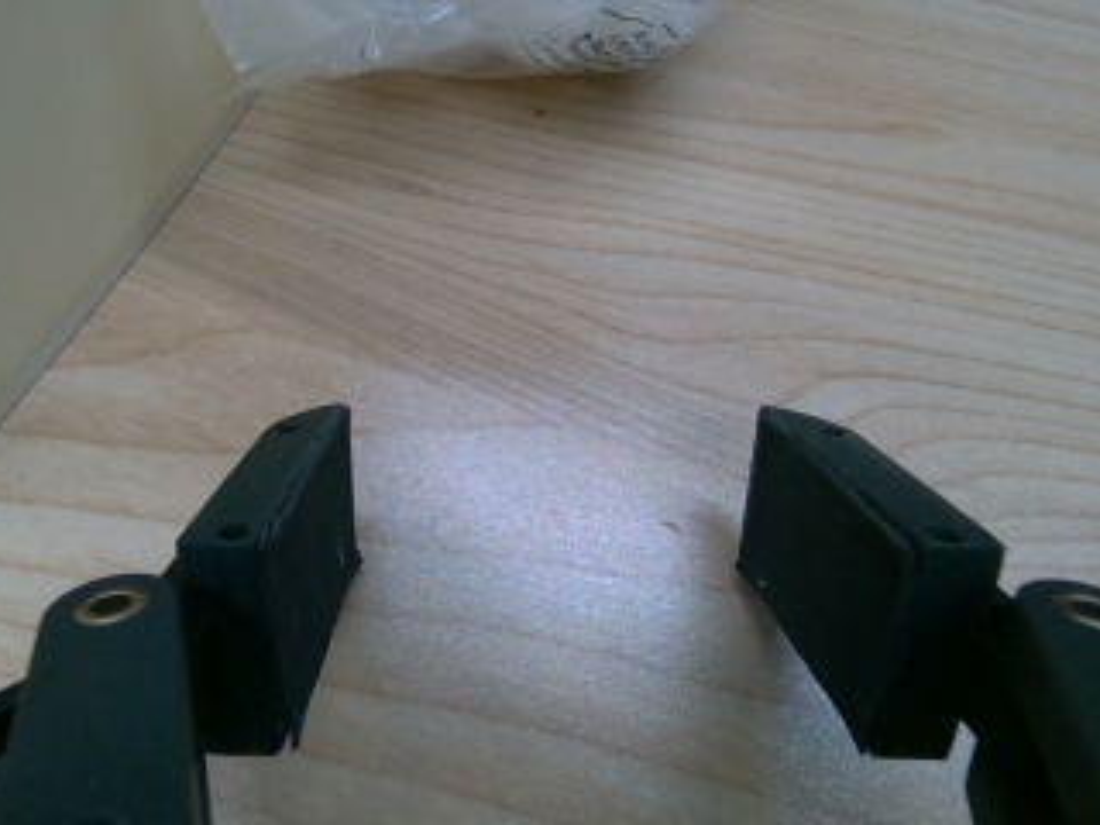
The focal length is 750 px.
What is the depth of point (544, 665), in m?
0.10
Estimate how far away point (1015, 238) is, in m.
0.14
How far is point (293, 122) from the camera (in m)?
0.16
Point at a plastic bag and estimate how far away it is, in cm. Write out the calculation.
Pixel: (465, 36)
Opposite edges: (221, 44), (689, 44)
Size in pixels = 689 - 221 = 468 px
Actual size ≈ 7.9 cm
Depth = focal length * actual size / size in pixels = 750 * 7.9 / 468 = 12.7 cm
